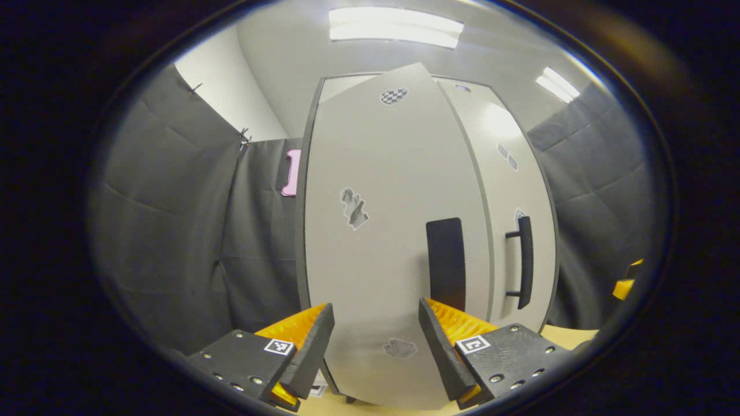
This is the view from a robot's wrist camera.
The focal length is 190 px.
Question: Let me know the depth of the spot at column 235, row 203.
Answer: 797 millimetres

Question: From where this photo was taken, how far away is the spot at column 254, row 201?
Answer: 826 millimetres

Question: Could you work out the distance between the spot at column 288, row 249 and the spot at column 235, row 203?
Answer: 417 millimetres

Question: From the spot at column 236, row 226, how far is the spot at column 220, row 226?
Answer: 94 millimetres

